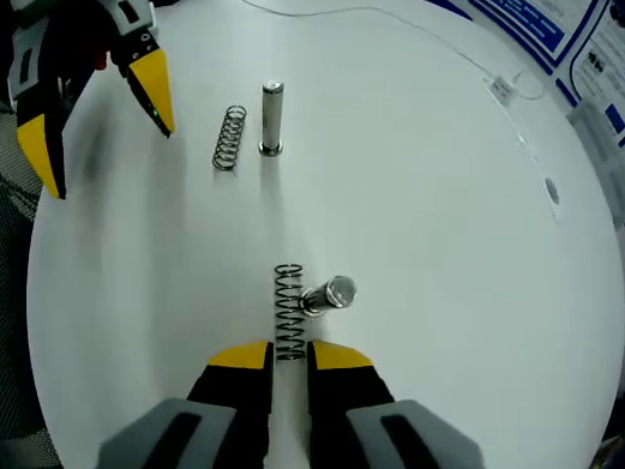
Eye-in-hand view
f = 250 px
Looking at this photo, what's the depth of the surface at (299, 137)?
[A] 5.6 cm [B] 10.1 cm [C] 3.2 cm [D] 17.9 cm
D
Checking: how far is the surface at (320, 36) from my camera right now?
[A] 24.5 cm [B] 53.3 cm [C] 16.6 cm [D] 36.1 cm
A
How far is the surface at (401, 86) to the surface at (392, 74)?
[A] 1.2 cm [B] 0.6 cm [C] 2.2 cm
C
What distance separates the surface at (253, 62) from the camera?
[A] 10.2 cm [B] 20.6 cm
B
Distance of the surface at (392, 74) from camera < 11 cm?
[A] No [B] Yes
A
the depth at the surface at (271, 58)?
[A] 37.8 cm [B] 119.4 cm [C] 67.2 cm [D] 21.3 cm
D
is the camera less than 42 cm away from the surface at (398, 136)
[A] Yes [B] No
A
